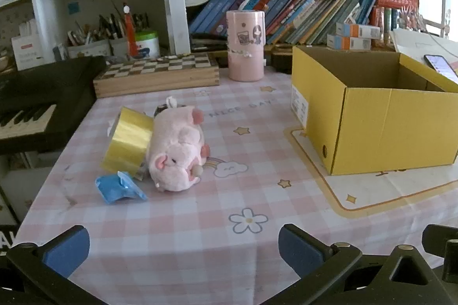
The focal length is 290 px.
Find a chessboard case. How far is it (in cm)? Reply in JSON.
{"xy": [193, 71], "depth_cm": 61.9}
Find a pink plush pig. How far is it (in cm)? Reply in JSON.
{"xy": [178, 152], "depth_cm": 32.3}
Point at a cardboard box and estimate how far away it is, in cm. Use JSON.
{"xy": [335, 40], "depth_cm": 75.5}
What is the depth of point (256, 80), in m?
0.644
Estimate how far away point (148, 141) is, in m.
0.336
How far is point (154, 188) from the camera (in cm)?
35.2
